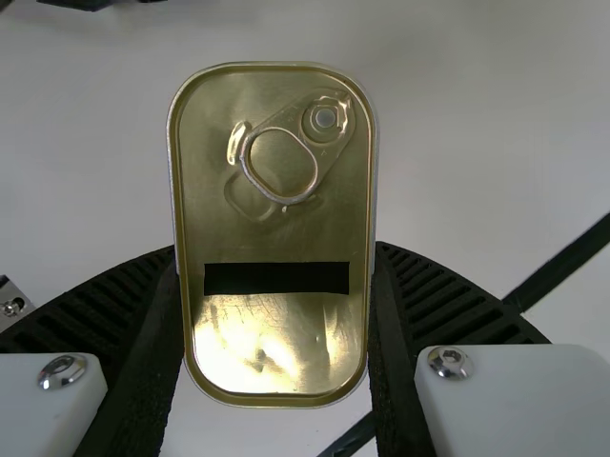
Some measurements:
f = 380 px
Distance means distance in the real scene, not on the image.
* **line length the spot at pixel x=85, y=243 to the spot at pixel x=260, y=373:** 0.216 m.
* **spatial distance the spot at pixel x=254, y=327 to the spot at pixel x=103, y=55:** 0.242 m.
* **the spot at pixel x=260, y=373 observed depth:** 0.105 m.
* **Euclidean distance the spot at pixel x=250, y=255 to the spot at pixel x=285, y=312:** 0.018 m.
